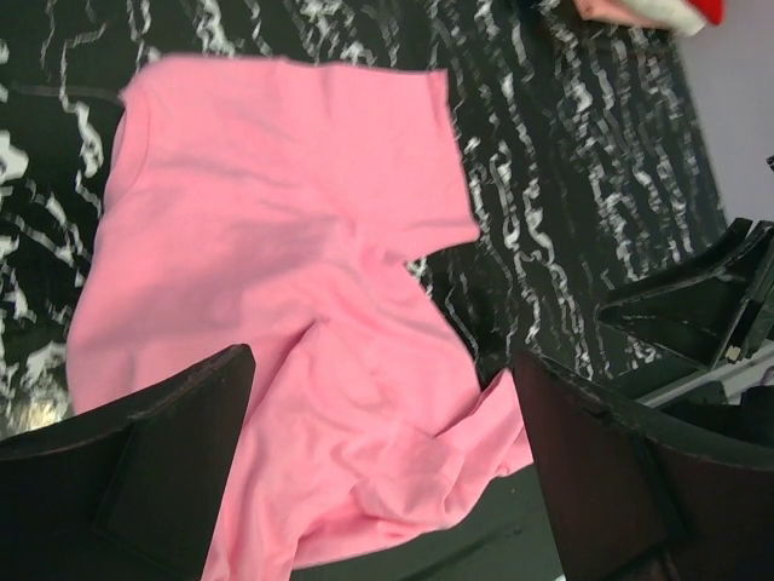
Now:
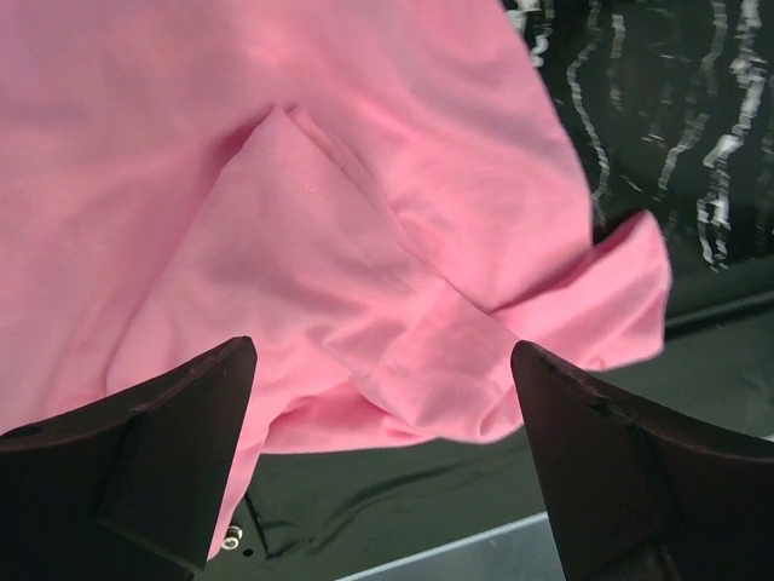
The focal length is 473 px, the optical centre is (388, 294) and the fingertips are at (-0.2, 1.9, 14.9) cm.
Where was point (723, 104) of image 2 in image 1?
[525, 311]
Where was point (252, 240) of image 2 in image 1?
[304, 389]
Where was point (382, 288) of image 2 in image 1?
[372, 418]
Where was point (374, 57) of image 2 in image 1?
[357, 297]
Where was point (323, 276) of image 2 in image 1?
[340, 411]
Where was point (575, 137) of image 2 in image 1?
[457, 331]
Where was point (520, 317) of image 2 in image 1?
[451, 437]
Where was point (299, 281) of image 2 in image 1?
[327, 414]
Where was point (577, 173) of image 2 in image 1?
[463, 349]
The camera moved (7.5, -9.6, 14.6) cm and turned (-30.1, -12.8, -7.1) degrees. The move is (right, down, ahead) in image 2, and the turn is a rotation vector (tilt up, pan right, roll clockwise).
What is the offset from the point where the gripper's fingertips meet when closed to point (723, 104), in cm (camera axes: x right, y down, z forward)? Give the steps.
Match in image 1: (525, 311)
Lens distortion: small
Without the rotation = (525, 311) rotated by (30.1, 12.8, 7.1) degrees = (693, 59)
Disparity in y = 59 - 104 = -45 px
Pixels from centre = 59 - 294 = -235 px
Depth = (focal length · move down - pixels from centre · move ahead) / disparity = (473 · (-9.6) - (-235) · 14.6) / (-45) = (-4540.8 - (-3431)) / (-45) = -1109.8 / (-45) = 24.7 cm
Right of the camera ≈ 17.8 cm
Down from the camera ≈ -10.1 cm
From the fingertips = (right, down, depth) - fingertips = (17.8, -10.1, 24.7) - (-0.2, 1.9, 14.9) = (18.0, -12.0, 9.8) cm
Would the fingertips close on that exact spot? no
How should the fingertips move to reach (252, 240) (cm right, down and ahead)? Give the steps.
Match in image 1: (304, 389)
Lens distortion: small
Without the rotation = (304, 389) rotated by (30.1, 12.8, 7.1) degrees = (416, 129)
Disparity in x = 416 - 252 = 164 px
Pixels from centre = 416 - 388 = 28 px
Depth = (focal length · move right - pixels from centre · move ahead) / disparity = (473 · 7.5 - 28 · 14.6) / 164 = (3547.5 - 408.8) / 164 = 3138.7 / 164 = 19.1 cm
Right of the camera = (x - centre x) · depth / focal length = (252 - 388) · 19.1 / 473 = -5.5 cm
Down from the camera = (y - centre y) · depth / focal length = (240 - 294) · 19.1 / 473 = -2.2 cm
From the fingertips = (right, down, depth) - fingertips = (-5.5, -2.2, 19.1) - (-0.2, 1.9, 14.9) = (-5.3, -4.1, 4.2) cm
Would the fingertips close on that exact spot? no
